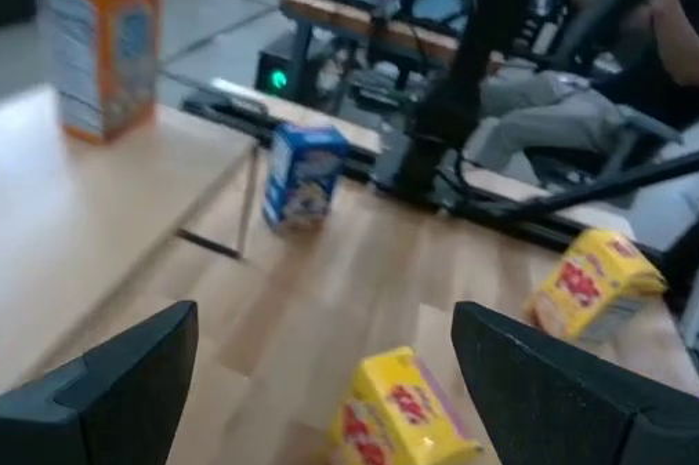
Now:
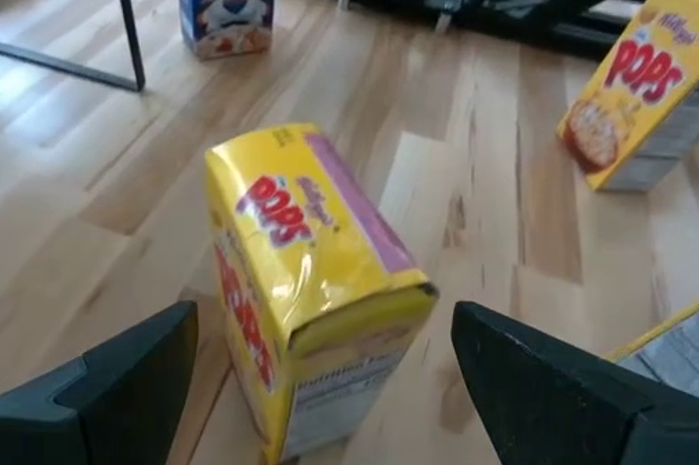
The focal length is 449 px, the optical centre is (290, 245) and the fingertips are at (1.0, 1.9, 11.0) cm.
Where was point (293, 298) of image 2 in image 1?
[424, 452]
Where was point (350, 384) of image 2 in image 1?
out of view
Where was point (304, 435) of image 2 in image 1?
out of view
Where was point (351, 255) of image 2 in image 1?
[446, 432]
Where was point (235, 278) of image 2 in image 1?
[364, 428]
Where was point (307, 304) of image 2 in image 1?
[431, 455]
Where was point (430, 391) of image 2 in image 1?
out of view
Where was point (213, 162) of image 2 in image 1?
[369, 372]
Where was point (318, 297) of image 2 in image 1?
[435, 452]
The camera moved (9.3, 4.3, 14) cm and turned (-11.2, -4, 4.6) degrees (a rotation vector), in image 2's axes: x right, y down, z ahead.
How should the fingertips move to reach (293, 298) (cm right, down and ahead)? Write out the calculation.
In image 1: (424, 452)
Lens distortion: small
With the camera's turn undone = (424, 452) rotated by (11.2, 4, -4.6) degrees = (461, 345)
Parallax in x = 461 - 293 = 168 px
Pixels from centre = 461 - 290 = 171 px
Depth = (focal length * move right - pixels from centre * move ahead) / parallax = (449 * 9.3 - 171 * 14) / 168 = (4175.7 - 2394) / 168 = 1781.7 / 168 = 10.6 cm
Right of the camera = (x - centre x) * depth / focal length = (293 - 290) * 10.6 / 449 = 0.1 cm
Down from the camera = (y - centre y) * depth / focal length = (298 - 245) * 10.6 / 449 = 1.3 cm
From the fingertips = (right, down, depth) - fingertips = (0.1, 1.3, 10.6) - (1.0, 1.9, 11.0) = (-0.9, -0.6, -0.4) cm
Between the fingers? yes
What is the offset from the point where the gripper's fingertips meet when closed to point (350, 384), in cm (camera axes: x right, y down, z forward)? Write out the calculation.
In image 1: out of view, so can't triangulate
Estimated depth ~ 13.8 cm
Right of the camera = (x - centre x) * depth / focal length = (350 - 290) * 13.8 / 449 = 1.8 cm
Down from the camera = (y - centre y) * depth / focal length = (384 - 245) * 13.8 / 449 = 4.3 cm
From the fingertips = (right, down, depth) - fingertips = (1.8, 4.3, 13.8) - (1.0, 1.9, 11.0) = (0.8, 2.4, 2.8) cm
Between the fingers? no
